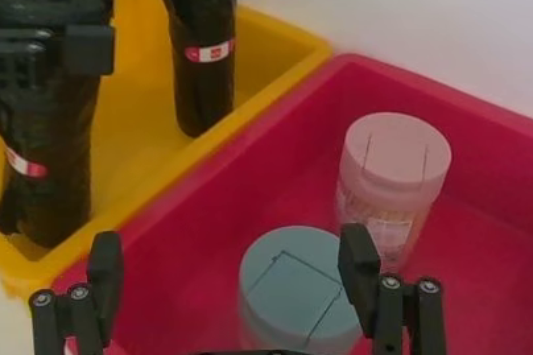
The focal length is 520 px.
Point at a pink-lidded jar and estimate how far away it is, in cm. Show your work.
Pixel: (397, 157)
Endpoints: (341, 165), (429, 208)
Size in pixels = sqrt((429 - 341)**2 + (208 - 165)**2) = 98 px
Physical size ~ 4.4 cm
Distance from the camera = focal length * physical size / size in pixels = 520 * 4.4 / 98 = 23.3 cm
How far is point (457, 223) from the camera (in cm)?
29.8
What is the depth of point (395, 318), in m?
0.135
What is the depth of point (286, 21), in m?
0.358
